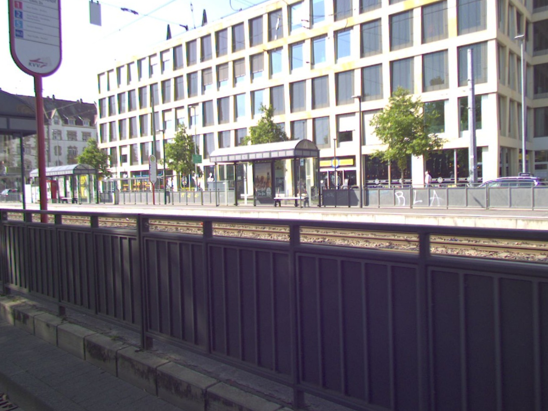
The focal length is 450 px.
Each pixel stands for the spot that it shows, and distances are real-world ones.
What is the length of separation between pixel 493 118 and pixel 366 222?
23.0m

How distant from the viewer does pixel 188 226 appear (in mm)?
18565

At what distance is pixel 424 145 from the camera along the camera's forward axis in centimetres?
2783

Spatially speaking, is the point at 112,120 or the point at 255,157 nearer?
the point at 255,157

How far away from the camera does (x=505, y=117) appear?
34045mm

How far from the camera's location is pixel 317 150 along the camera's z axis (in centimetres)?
2034

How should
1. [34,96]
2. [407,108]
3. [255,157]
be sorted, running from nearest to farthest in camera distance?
[34,96]
[255,157]
[407,108]

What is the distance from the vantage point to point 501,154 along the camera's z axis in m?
34.6

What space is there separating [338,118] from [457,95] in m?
10.8

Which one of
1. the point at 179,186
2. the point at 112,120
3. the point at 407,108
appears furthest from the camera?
the point at 112,120

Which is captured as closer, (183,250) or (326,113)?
(183,250)

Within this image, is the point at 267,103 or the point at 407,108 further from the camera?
the point at 267,103

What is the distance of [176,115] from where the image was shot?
5732cm

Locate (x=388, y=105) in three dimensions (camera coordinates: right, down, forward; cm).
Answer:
(952, -816, 3745)

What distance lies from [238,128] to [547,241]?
136 feet

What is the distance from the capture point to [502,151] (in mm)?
34462

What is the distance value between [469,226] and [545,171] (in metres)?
33.7

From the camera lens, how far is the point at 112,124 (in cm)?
6732

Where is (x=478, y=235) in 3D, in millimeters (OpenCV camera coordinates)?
(5043, 707, 11117)

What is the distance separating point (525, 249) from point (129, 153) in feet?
203

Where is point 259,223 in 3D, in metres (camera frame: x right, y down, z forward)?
(-0.57, 0.66, 17.27)

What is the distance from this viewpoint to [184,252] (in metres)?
7.27

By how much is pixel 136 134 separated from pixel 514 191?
55.6 meters
